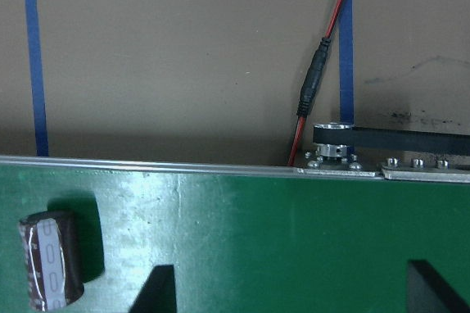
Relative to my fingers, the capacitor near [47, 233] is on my left.
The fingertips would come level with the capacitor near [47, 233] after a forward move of 0.074 m.
